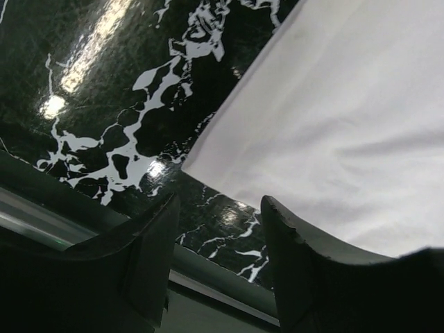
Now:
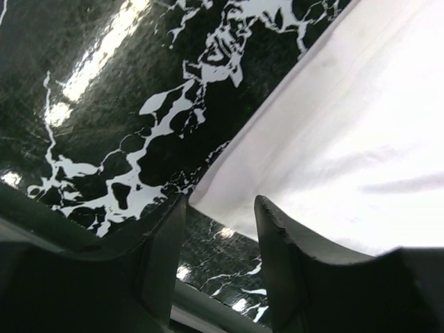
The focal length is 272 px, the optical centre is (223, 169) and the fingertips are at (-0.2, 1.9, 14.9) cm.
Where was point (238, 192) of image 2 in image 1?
[226, 159]
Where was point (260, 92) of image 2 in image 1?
[240, 65]
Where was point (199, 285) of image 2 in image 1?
[196, 248]
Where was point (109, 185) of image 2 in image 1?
[110, 157]
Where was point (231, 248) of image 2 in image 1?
[224, 213]
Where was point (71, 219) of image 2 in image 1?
[78, 190]
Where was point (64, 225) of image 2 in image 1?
[71, 196]
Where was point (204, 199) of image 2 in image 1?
[196, 166]
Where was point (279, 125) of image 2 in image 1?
[260, 95]
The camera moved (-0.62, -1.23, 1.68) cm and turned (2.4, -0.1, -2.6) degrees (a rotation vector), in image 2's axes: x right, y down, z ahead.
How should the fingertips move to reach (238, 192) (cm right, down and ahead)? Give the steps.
In image 1: (226, 159)
Lens distortion: small
With the camera's turn undone = (226, 159) rotated by (-2.4, 0.1, 2.6) degrees = (227, 171)
Disparity in y = 171 - 192 = -21 px
Pixels from centre = 171 - 169 = 2 px
Depth = (focal length * move down - pixels from centre * move ahead) / disparity = (272 * (-1.23) - 2 * 1.68) / (-21) = (-334.56 - 3.36) / (-21) = -337.92 / (-21) = 16.1 cm
Right of the camera = (x - centre x) * depth / focal length = (238 - 223) * 16.1 / 272 = 0.9 cm
Down from the camera = (y - centre y) * depth / focal length = (192 - 169) * 16.1 / 272 = 1.4 cm
From the fingertips = (right, down, depth) - fingertips = (0.9, 1.4, 16.1) - (-0.2, 1.9, 14.9) = (1.1, -0.5, 1.2) cm
Would the fingertips close on that exact spot? maybe
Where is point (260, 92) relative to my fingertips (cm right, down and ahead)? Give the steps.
In image 1: (240, 65)
Lens distortion: small
With the camera's turn undone = (240, 65) rotated by (-2.4, 0.1, 2.6) degrees = (245, 79)
Disparity in x = 245 - 260 = -15 px
Pixels from centre = 245 - 223 = 22 px
Depth = (focal length * move right - pixels from centre * move ahead) / disparity = (272 * (-0.62) - 22 * 1.68) / (-15) = (-168.64 - 36.96) / (-15) = -205.6 / (-15) = 13.7 cm
Right of the camera = (x - centre x) * depth / focal length = (260 - 223) * 13.7 / 272 = 1.9 cm
Down from the camera = (y - centre y) * depth / focal length = (92 - 169) * 13.7 / 272 = -3.9 cm
From the fingertips = (right, down, depth) - fingertips = (1.9, -3.9, 13.7) - (-0.2, 1.9, 14.9) = (2.1, -5.8, -1.2) cm
Would the fingertips close on that exact spot? no
